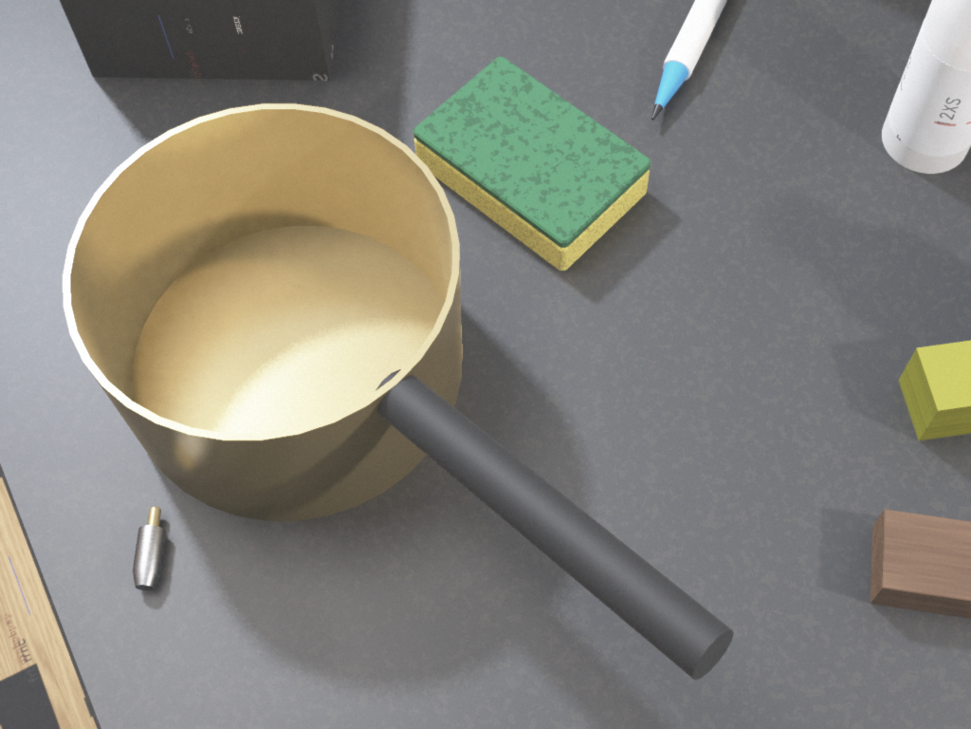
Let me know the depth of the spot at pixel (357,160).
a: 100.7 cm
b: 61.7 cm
b: 61.7 cm
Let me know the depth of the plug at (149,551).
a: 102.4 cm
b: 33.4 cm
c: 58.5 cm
c: 58.5 cm
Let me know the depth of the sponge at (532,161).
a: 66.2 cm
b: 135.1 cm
a: 66.2 cm
